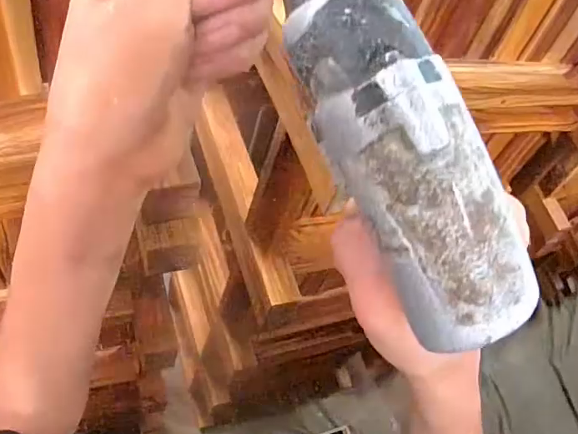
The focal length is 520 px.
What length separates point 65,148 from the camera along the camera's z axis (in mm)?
167

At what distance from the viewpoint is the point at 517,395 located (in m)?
1.708

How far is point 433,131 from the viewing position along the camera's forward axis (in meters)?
0.138

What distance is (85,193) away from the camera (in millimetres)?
181

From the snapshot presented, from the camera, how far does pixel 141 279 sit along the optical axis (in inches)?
23.01

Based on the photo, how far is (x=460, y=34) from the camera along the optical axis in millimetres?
513

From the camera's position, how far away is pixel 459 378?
9.14 inches
